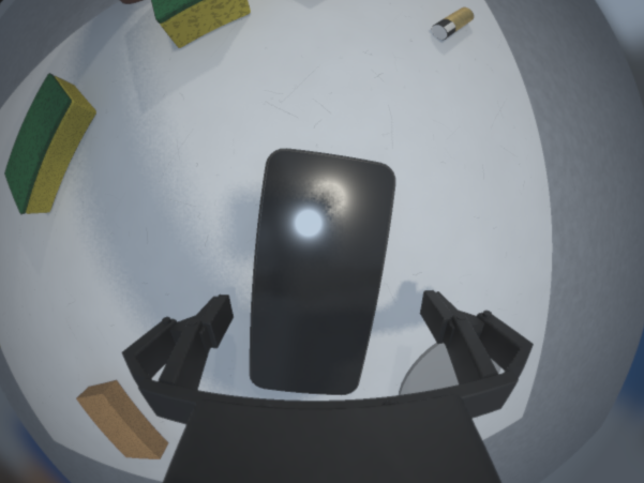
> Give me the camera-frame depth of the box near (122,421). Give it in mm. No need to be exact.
129 millimeters
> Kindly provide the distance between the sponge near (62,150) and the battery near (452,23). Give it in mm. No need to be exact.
308 millimeters
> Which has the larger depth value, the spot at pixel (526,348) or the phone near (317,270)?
The phone near (317,270)
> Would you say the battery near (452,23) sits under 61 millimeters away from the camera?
Nope
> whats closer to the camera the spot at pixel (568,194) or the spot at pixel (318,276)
The spot at pixel (318,276)
